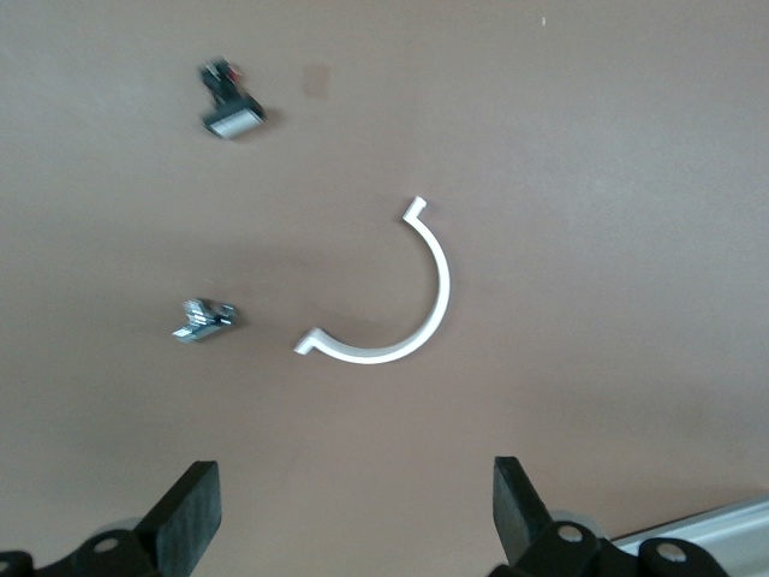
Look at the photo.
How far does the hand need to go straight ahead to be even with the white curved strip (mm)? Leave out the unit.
305
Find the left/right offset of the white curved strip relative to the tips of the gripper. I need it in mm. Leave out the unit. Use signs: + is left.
+60
